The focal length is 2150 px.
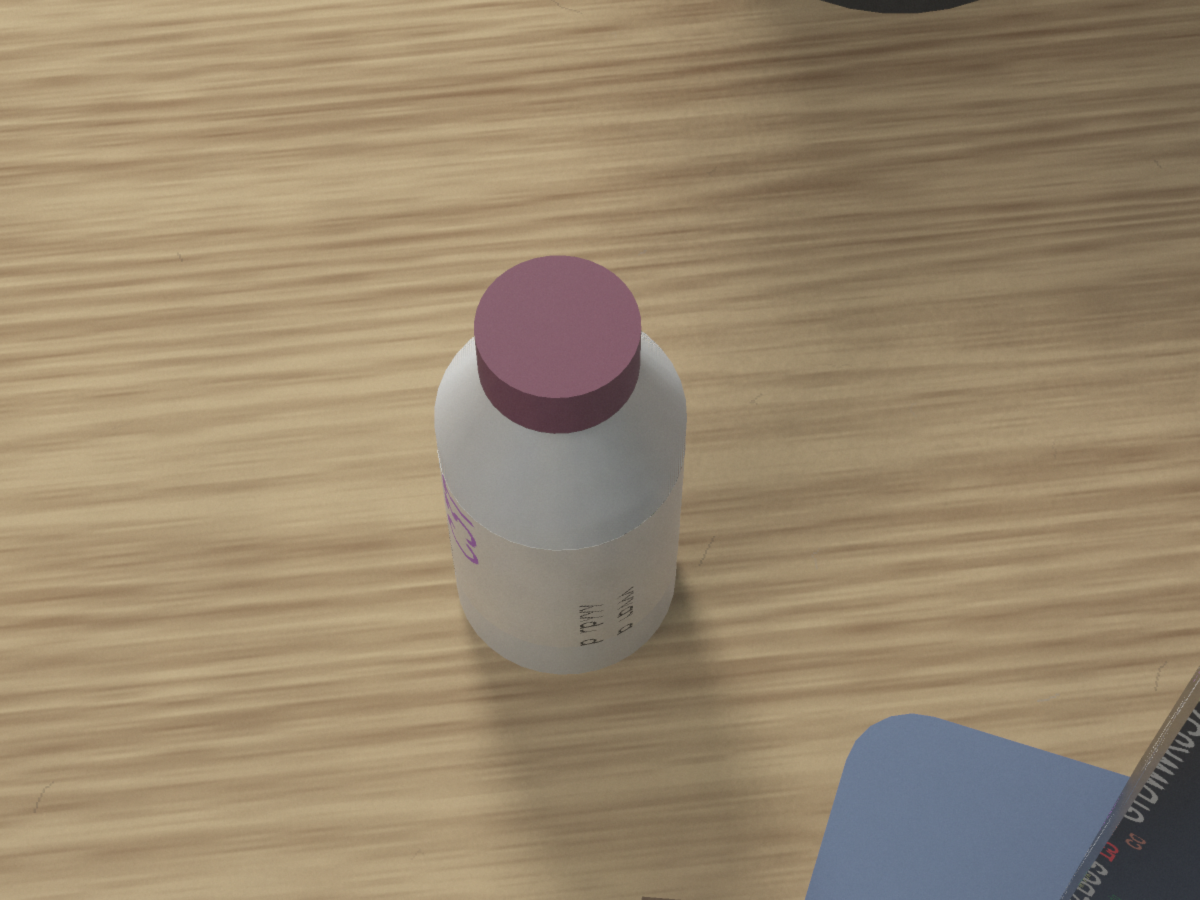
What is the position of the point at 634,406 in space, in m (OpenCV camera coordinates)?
(0.006, -0.008, 0.396)

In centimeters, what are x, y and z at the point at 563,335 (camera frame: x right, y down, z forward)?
(-0.7, -2.0, 38.4)

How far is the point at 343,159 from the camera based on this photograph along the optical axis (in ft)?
1.738

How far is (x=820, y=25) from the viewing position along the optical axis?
0.550 m

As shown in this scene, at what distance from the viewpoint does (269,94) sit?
53.9cm

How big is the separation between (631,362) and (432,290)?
138 mm

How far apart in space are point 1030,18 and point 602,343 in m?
0.220

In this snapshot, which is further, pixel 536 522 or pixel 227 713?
pixel 227 713

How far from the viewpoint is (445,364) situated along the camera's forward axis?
50.2 cm

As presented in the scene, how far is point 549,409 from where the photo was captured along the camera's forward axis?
382 millimetres

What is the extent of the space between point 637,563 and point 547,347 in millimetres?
63

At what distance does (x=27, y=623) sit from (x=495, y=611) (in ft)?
0.349

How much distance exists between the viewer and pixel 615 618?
0.445m

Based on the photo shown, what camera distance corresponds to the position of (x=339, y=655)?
46.7cm

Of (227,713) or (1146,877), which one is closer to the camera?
(1146,877)

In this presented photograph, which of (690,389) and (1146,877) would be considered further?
(690,389)

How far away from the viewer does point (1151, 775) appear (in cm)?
29.7

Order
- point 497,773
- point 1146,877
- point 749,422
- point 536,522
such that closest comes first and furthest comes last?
point 1146,877
point 536,522
point 497,773
point 749,422

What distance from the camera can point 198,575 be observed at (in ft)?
1.562

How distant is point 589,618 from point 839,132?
15.9cm

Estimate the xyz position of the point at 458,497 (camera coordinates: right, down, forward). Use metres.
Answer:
(-0.027, 0.009, 0.413)

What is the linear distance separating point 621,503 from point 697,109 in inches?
6.55

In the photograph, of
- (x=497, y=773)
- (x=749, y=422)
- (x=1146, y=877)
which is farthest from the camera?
(x=749, y=422)
